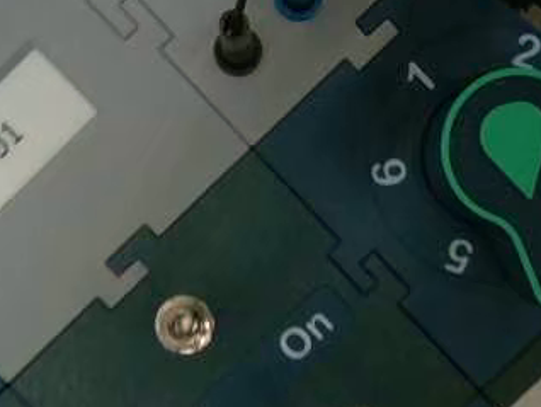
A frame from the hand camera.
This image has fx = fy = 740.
Cropping away the half of the image without the top switch, which half would be kept, right or left?
Answer: Left
To fix the centring error on the top switch, should the camera be rotated left or right?
Answer: Left
